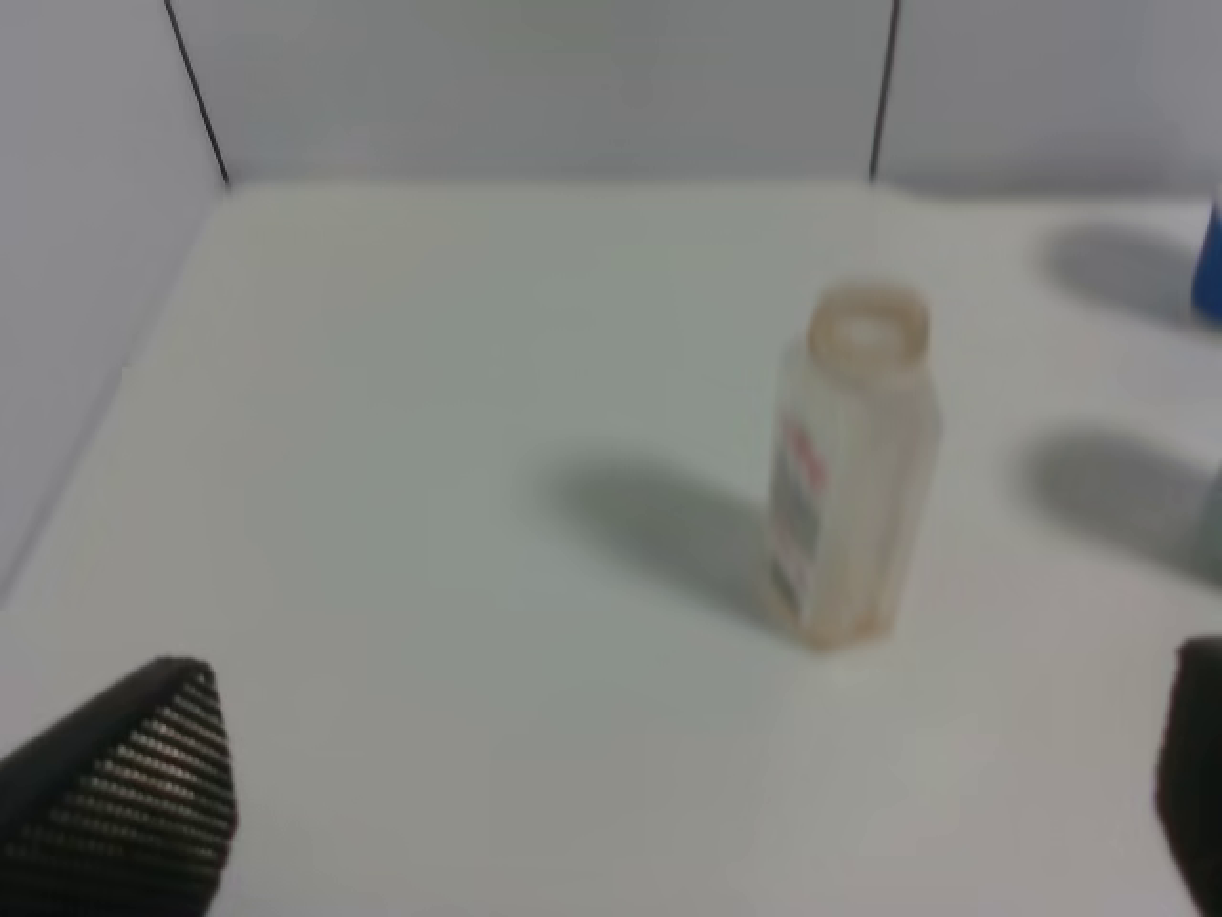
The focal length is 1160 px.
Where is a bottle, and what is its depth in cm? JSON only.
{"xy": [854, 465], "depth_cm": 36.3}
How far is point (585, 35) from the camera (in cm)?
64.4
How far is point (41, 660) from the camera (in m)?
0.443
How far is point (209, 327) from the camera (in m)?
0.607
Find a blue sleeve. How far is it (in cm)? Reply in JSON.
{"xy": [1207, 258], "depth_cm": 58.2}
